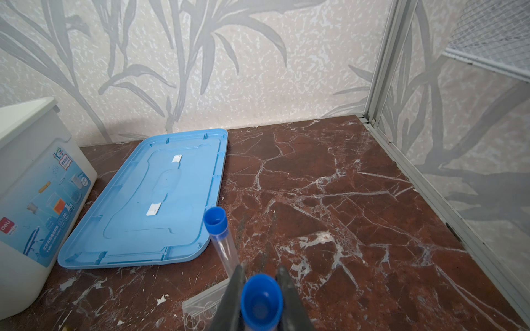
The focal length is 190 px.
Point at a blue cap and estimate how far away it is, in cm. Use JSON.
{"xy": [262, 299], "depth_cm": 7.1}
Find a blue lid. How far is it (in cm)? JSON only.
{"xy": [142, 224], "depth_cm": 32.9}
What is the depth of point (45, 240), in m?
0.285
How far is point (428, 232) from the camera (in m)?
0.267
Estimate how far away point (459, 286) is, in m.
0.219
